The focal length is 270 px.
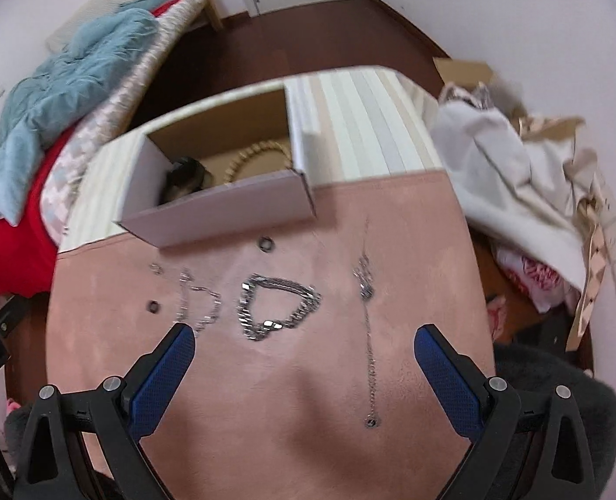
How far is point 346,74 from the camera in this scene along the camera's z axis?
0.33m

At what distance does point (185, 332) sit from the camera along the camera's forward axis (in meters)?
0.10

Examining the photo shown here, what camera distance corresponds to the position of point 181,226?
23.1cm

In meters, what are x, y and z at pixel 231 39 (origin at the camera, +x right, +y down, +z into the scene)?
(-0.523, -1.460, 1.384)

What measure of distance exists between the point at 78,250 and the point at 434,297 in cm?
46.6

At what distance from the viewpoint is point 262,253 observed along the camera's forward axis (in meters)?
0.24

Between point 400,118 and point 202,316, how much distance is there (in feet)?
1.00

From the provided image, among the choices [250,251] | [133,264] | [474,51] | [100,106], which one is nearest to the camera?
[250,251]

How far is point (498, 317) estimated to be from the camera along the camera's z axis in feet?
1.71

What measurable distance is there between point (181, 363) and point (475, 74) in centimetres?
99.5

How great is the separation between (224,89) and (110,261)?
3.768 feet

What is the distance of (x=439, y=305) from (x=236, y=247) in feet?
0.62

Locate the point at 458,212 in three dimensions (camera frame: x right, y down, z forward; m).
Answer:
(0.144, -0.036, 0.227)

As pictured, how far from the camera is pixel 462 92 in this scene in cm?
58.1

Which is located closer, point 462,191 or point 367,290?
point 367,290

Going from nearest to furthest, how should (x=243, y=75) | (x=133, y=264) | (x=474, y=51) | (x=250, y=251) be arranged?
(x=250, y=251)
(x=133, y=264)
(x=474, y=51)
(x=243, y=75)

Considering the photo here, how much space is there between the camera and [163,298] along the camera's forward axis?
9.66 inches

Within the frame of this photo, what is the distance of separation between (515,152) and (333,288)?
1.798ft

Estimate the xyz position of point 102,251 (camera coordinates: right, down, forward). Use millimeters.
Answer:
(-279, 2, 287)

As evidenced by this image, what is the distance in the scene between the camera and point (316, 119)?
298mm

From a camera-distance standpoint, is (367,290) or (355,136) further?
(355,136)

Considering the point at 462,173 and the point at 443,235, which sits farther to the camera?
the point at 462,173

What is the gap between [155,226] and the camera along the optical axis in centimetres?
22.3
